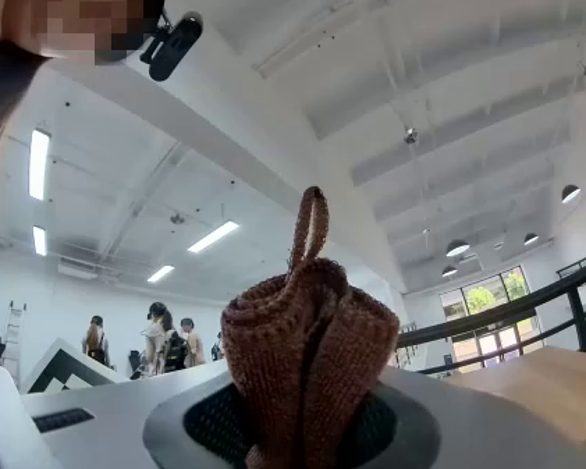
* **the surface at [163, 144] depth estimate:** 2.45 meters.
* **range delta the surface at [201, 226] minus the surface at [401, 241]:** -1.21 meters.
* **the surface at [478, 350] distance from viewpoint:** 4.76 meters.
